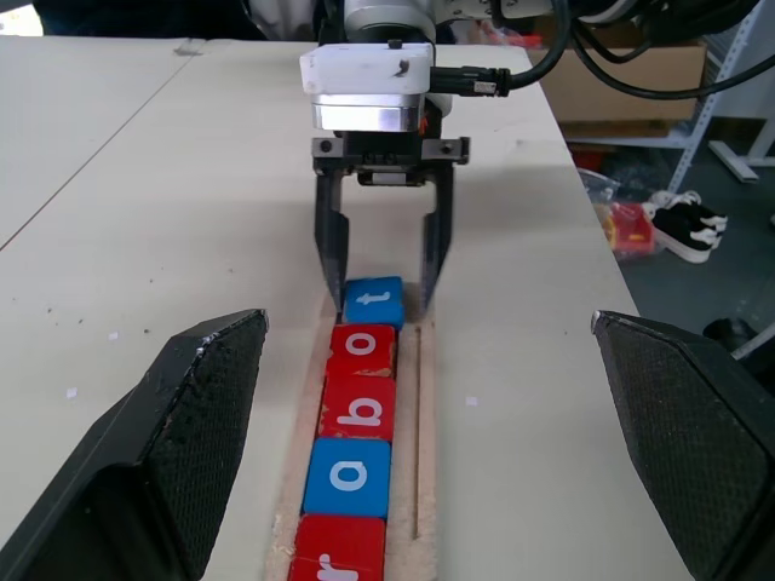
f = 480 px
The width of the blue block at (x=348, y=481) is 0.031 m.
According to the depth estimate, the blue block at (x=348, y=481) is 0.182 m from the camera.
